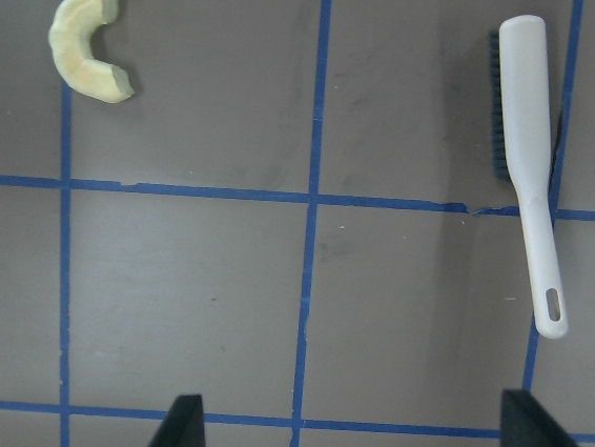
(1) How far apart, point to point, are the point at x=430, y=44 and the point at x=204, y=97, in inches? Round it.
Solution: Estimated: 9 inches.
(2) Give the 3D distance separating the point at x=32, y=100 and the point at x=81, y=331. Give it in inches. Round it.
Solution: 9 inches
(3) need distance the point at x=283, y=263 to the point at x=119, y=165
Give it in inches. Round it.
Solution: Just about 7 inches.
(4) From where this photo was taken, how far away is the point at x=119, y=165, in inches? Round it.
Solution: Roughly 19 inches.
(5) In this picture, how far from the camera is the point at x=81, y=331, in inches? Round it.
Solution: The camera is 20 inches from the point at x=81, y=331.
